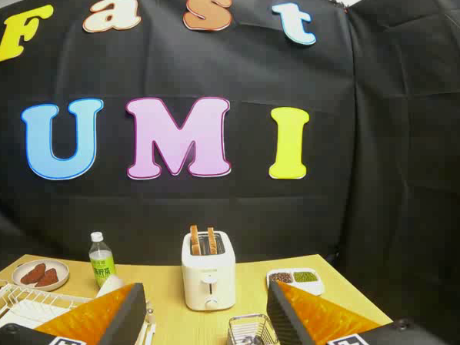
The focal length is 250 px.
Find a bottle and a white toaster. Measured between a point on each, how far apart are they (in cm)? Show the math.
Bottle: at (101, 259), depth ≈ 55.3 cm
White toaster: at (208, 272), depth ≈ 51.4 cm
Gap in the image plane ≈ 26.3 cm
Depth gap = 55.3 − 51.4 = 3.9 cm
Straight-line distance = √(gap in the image plane² + depth gap²) = √(26.3² + 3.9²) = 26.6 cm
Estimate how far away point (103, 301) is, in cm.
11.3
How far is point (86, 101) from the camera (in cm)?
74.8
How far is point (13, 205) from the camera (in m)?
0.744
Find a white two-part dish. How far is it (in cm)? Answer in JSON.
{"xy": [295, 279], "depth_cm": 65.2}
